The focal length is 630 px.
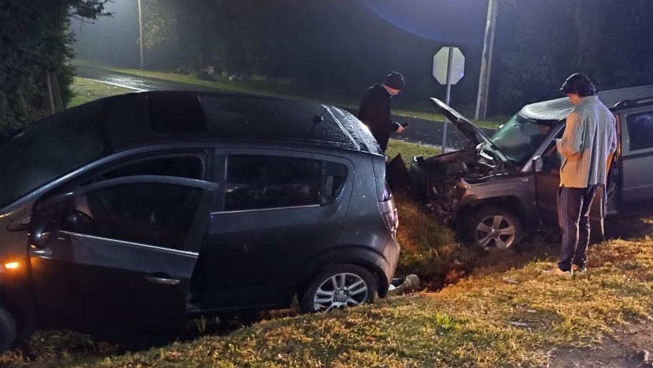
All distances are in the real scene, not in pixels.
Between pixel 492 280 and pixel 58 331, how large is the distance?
374cm

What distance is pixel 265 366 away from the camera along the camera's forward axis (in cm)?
395

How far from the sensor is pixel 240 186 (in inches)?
184

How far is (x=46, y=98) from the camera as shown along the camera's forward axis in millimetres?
12081

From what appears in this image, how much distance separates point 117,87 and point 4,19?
15.6m

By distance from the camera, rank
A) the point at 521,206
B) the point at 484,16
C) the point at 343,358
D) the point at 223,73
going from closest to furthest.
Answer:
the point at 343,358 → the point at 521,206 → the point at 484,16 → the point at 223,73

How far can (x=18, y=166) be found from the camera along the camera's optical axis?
15.2ft

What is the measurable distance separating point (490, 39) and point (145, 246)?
19045 mm

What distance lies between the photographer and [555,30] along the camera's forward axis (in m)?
24.7

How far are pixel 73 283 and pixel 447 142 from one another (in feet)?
41.0

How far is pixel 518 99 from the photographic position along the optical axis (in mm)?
24585

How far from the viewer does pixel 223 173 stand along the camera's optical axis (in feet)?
15.1

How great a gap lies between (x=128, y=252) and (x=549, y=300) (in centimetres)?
334

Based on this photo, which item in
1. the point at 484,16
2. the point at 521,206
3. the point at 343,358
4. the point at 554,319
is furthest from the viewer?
the point at 484,16

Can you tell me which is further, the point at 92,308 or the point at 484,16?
the point at 484,16

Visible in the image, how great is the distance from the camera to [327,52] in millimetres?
31470

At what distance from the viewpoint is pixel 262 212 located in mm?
4718

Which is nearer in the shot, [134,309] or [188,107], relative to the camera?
[134,309]

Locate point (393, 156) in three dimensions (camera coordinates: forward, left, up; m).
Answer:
(11.31, -1.19, 0.49)

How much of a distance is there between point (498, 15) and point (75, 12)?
17.4 metres

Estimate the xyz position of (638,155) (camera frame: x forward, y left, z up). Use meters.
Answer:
(7.14, -3.58, 0.32)

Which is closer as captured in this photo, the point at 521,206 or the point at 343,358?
the point at 343,358

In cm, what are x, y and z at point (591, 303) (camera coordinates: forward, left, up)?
(510, -218, -98)
